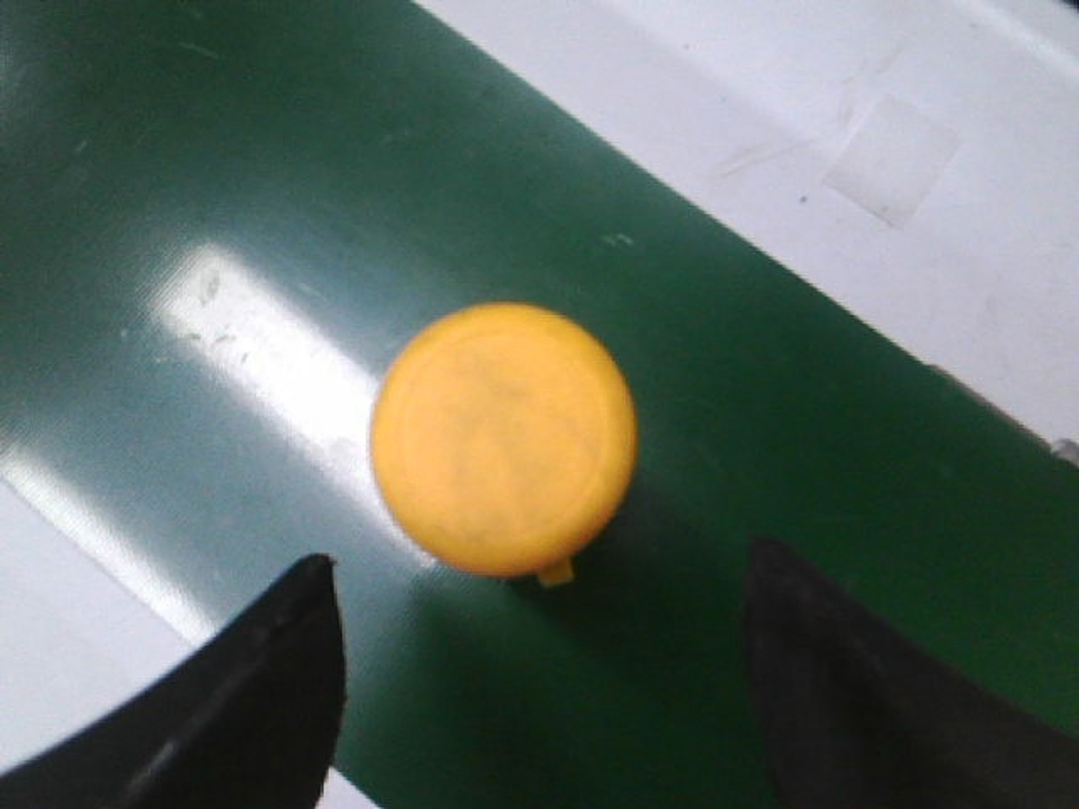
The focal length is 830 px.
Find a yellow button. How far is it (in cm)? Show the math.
Location: (503, 428)
Opposite edges: (456, 565), (552, 313)
Size in pixels = √((552 − 456)² + (565 − 313)²) = 270 px
Real size ≈ 4.0 cm
Distance from the camera = focal length × real size / size in pixels = 830 × 4.0 / 270 = 12.3 cm
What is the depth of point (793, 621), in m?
0.10
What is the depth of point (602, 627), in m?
0.18
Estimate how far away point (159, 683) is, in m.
0.08
